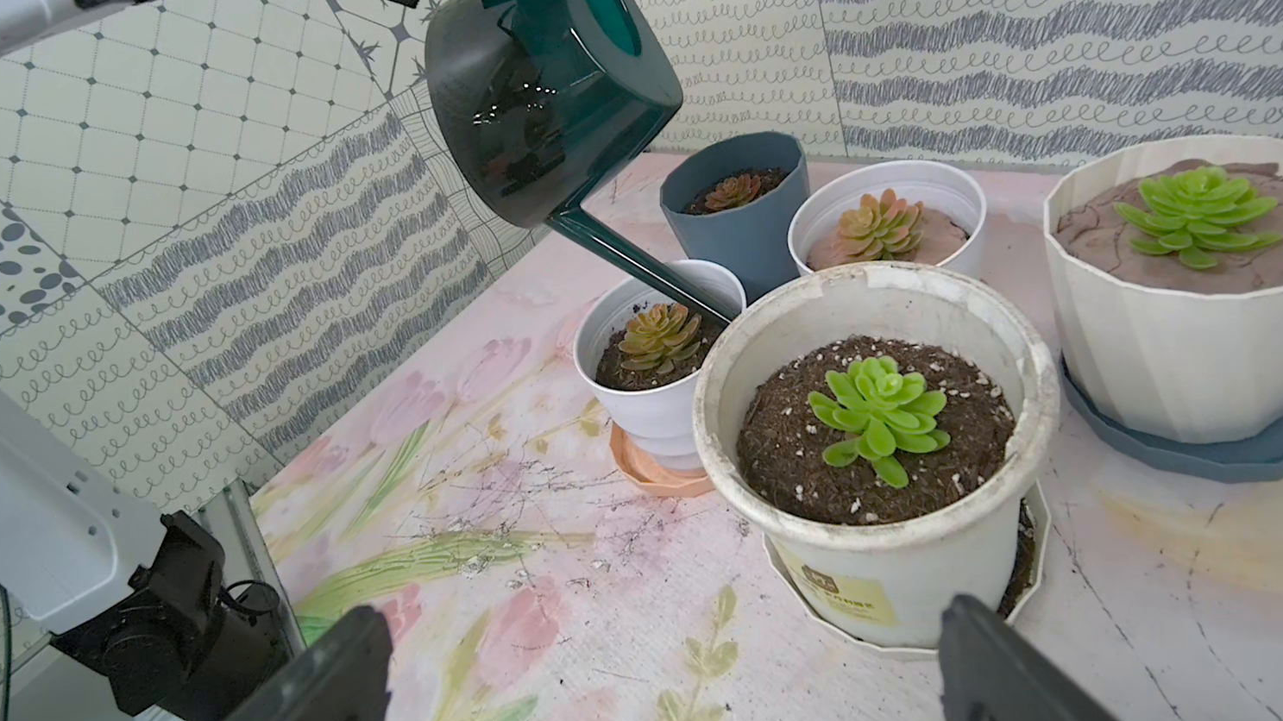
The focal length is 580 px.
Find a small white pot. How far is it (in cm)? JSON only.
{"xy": [655, 412], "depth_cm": 37.6}
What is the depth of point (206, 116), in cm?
61.5
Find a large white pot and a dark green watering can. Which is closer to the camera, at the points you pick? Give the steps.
Large white pot: pixel (879, 578), depth ≈ 25.7 cm
Dark green watering can: pixel (551, 75), depth ≈ 36.1 cm
Depths: 25.7 < 36.1
Closer to the camera: large white pot
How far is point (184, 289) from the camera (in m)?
0.631
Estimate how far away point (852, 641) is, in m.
0.325
